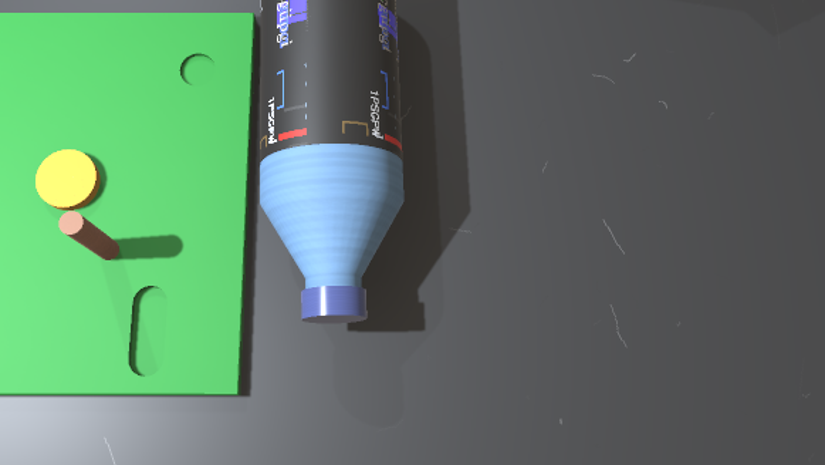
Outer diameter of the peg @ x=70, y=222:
1 centimeter
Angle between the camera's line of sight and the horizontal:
77°
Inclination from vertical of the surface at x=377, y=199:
39°
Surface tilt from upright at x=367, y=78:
57°
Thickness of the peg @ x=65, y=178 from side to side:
3 centimeters
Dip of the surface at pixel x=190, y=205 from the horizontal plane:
0°
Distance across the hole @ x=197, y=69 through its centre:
2 centimeters
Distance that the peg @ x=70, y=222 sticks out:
6 centimeters
